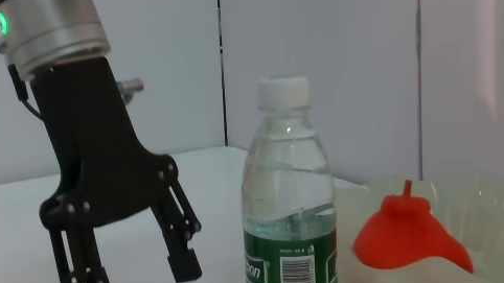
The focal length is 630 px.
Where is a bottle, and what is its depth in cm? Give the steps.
Position in the image: (287, 183)
Edges: (242, 210), (333, 207)
Apparent size = √((333 − 242)² + (210 − 207)²) = 91 px
True size ≈ 5.6 cm
Depth = focal length × true size ÷ apparent size = 630 × 5.6 ÷ 91 = 38.8 cm
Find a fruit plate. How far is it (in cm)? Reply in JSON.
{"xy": [491, 218], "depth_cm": 54.3}
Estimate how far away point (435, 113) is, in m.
0.69
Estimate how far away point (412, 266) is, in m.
0.40
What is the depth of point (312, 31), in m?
0.83
